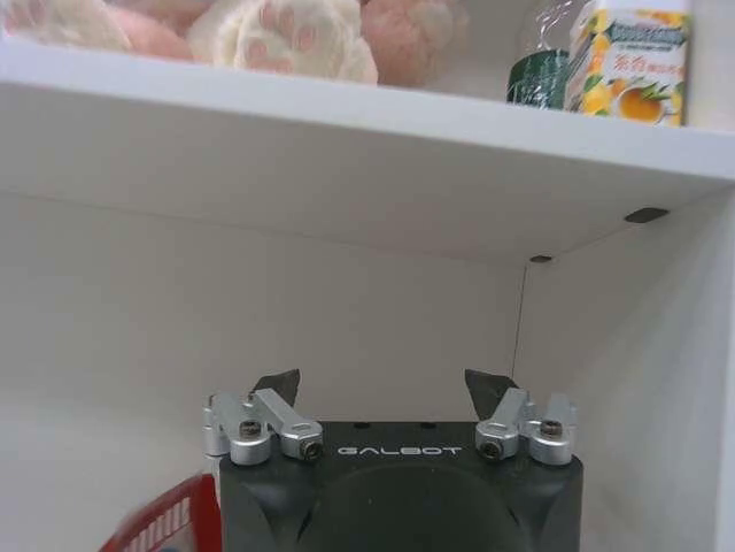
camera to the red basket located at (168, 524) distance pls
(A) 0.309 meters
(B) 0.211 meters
A

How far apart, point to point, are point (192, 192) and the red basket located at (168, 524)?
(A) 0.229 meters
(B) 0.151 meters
A

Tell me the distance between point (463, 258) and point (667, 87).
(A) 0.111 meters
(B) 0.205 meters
B

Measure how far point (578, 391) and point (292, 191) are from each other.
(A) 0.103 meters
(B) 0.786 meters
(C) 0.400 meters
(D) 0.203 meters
D

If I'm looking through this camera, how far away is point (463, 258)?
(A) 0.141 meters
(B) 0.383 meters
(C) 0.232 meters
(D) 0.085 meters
B

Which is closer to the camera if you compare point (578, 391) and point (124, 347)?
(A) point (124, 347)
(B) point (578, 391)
B

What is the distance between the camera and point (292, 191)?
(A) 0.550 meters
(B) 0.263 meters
B

